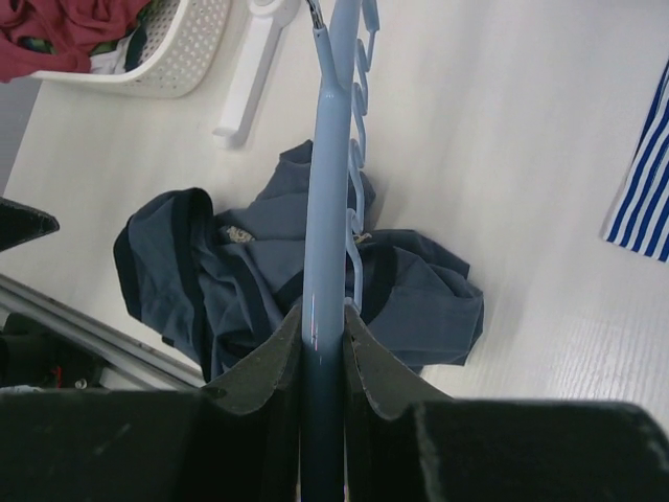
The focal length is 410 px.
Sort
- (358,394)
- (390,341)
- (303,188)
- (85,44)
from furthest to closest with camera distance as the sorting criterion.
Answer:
1. (85,44)
2. (303,188)
3. (390,341)
4. (358,394)

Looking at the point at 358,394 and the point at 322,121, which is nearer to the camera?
the point at 358,394

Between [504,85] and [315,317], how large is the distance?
354mm

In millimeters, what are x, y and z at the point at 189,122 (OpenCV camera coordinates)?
(-183, -166, 516)

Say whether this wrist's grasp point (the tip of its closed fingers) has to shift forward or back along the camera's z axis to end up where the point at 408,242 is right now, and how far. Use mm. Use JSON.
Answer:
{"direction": "forward", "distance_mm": 207}

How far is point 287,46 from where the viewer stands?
47.6cm

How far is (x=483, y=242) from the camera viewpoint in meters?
0.36

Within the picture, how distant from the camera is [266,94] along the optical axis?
18.75 inches

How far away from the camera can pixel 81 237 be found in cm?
56.0

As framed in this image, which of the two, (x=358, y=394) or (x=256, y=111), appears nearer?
(x=358, y=394)

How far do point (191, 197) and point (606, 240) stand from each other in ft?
1.25

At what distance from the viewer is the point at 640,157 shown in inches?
12.67

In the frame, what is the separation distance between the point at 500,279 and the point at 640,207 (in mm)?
118

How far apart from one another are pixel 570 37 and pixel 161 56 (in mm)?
400

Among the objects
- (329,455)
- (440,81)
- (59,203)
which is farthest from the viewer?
(59,203)

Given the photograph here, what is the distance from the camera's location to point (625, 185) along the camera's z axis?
1.062 ft

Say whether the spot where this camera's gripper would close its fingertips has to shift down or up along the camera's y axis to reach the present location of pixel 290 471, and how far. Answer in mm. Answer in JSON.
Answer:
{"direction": "down", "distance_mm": 20}

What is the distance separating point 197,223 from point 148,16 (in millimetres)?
354

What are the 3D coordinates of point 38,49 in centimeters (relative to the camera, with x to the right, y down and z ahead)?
(-38.2, -26.4, 52.2)

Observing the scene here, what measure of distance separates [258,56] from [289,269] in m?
0.27

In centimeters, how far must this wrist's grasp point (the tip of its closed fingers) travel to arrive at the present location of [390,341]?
18.6

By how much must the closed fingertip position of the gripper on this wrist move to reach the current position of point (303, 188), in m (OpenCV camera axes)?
(-0.023, -0.078, 0.212)

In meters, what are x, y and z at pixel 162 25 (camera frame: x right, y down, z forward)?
(-0.236, -0.314, 0.556)

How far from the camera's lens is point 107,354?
1.657 ft

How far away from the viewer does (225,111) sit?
1.544 feet

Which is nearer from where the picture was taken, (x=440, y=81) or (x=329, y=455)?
(x=329, y=455)

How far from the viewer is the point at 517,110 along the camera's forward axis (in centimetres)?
36.5
